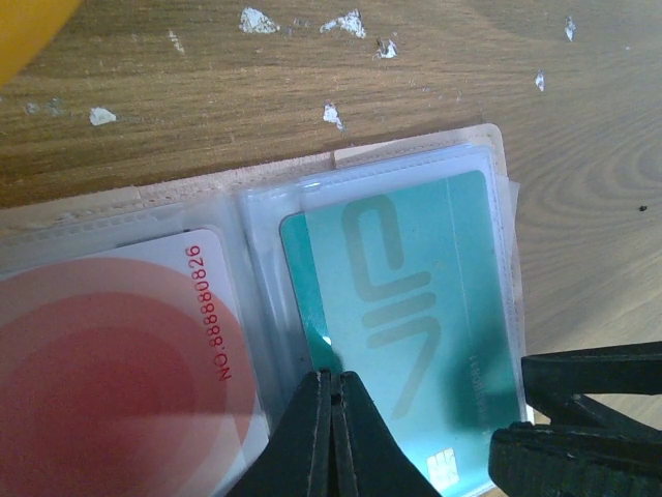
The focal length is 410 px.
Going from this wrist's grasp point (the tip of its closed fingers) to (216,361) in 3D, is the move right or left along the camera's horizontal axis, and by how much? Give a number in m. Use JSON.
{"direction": "left", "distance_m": 0.024}

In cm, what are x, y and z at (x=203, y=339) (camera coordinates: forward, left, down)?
(8.2, 2.6, 1.7)

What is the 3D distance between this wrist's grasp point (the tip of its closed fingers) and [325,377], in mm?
8

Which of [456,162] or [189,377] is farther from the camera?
[456,162]

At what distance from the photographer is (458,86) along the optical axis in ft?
0.391

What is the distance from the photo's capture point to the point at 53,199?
0.234ft

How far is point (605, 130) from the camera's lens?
6.35 inches

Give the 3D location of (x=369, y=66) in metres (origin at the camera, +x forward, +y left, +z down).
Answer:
(0.103, -0.010, -0.047)

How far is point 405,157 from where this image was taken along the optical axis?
0.102 meters

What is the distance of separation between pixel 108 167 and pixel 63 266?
2.0 cm

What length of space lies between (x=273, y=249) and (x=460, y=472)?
0.080m

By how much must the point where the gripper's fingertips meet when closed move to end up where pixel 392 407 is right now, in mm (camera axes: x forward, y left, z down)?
(5, -15, 4)

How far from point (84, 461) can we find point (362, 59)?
0.106 m

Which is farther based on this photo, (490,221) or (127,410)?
(490,221)

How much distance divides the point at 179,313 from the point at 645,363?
0.362 feet

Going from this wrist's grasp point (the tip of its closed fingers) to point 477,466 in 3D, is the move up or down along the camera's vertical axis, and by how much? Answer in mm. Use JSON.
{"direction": "down", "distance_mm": 25}

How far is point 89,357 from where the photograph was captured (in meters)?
0.072

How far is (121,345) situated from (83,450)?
0.066 feet

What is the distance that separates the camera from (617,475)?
0.074m

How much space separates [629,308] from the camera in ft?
0.591

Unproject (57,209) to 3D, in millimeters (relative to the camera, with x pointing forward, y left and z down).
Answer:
(71, 48, -8)

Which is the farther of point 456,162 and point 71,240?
point 456,162

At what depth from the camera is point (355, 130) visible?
0.102 meters

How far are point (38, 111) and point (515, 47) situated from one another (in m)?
0.134

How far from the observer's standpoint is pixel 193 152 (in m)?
0.083
